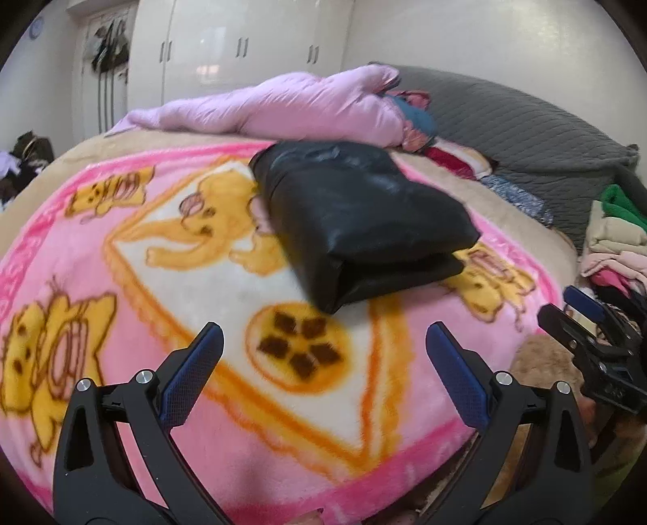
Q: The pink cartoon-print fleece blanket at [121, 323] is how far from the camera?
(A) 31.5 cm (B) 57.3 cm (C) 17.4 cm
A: (C) 17.4 cm
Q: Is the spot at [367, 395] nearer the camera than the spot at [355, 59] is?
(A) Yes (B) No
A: (A) Yes
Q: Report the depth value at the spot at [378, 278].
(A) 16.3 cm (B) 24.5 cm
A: (B) 24.5 cm
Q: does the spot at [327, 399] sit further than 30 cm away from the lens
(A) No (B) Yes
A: (A) No
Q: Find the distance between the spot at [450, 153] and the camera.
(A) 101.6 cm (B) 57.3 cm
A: (A) 101.6 cm
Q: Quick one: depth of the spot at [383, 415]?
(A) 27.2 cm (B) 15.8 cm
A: (B) 15.8 cm
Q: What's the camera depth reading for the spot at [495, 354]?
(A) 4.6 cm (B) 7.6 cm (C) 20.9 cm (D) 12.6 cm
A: (C) 20.9 cm
